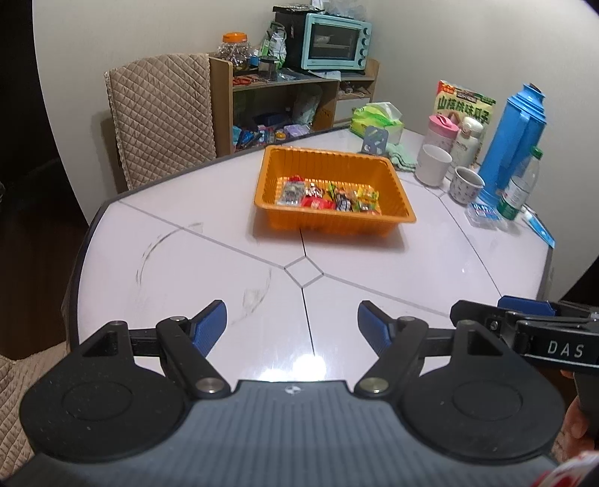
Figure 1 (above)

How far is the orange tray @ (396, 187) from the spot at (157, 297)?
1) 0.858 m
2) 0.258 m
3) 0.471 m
3) 0.471 m
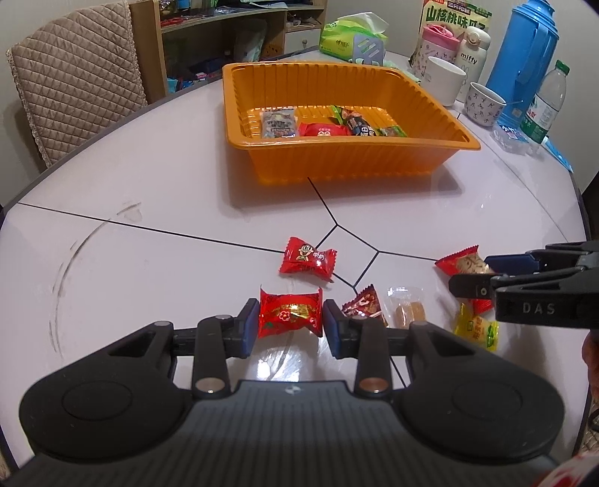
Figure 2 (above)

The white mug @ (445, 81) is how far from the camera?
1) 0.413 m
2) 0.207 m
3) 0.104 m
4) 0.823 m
1) 0.413 m
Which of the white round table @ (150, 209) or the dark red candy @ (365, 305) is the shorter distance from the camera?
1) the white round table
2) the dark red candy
2) the dark red candy
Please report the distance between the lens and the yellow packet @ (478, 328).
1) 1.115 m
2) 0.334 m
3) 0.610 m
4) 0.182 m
4) 0.182 m
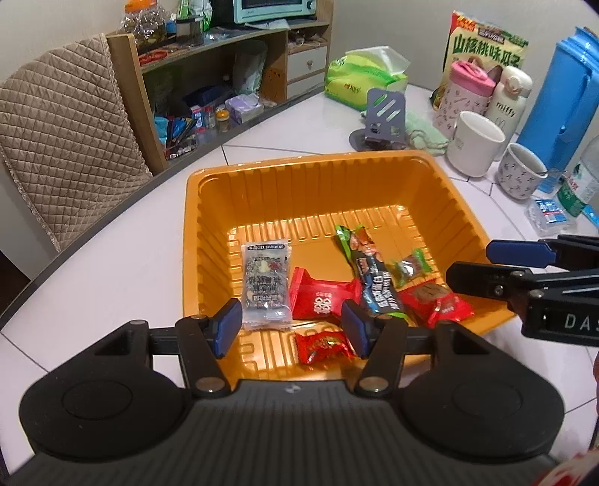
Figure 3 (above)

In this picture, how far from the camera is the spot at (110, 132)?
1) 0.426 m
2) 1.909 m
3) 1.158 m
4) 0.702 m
4) 0.702 m
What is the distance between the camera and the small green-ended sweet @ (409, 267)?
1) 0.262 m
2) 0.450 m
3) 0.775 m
1) 0.262 m
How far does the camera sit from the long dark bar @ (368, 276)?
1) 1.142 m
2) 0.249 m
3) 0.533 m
2) 0.249 m
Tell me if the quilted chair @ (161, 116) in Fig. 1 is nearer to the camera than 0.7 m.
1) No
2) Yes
1) No
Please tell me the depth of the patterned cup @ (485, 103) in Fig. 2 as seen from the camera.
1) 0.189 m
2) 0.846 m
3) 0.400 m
3) 0.400 m
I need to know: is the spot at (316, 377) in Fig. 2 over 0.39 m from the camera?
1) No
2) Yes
1) No
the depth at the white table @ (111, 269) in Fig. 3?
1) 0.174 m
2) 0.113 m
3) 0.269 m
3) 0.269 m
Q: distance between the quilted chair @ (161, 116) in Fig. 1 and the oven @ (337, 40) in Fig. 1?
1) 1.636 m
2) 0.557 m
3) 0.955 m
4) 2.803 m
3) 0.955 m
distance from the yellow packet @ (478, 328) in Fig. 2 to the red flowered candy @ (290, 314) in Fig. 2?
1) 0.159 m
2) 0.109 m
1) 0.159 m
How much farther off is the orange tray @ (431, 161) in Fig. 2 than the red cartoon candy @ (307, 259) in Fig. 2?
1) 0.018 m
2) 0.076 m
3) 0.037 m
2) 0.076 m
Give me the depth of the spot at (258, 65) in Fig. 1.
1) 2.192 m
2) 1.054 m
2) 1.054 m
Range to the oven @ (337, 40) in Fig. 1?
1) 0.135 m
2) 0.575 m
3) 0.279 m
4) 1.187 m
4) 1.187 m
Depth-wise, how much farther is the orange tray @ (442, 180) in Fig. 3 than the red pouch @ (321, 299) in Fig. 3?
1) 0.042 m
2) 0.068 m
1) 0.042 m
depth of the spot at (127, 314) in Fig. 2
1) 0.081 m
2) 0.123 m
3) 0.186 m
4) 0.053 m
3) 0.186 m
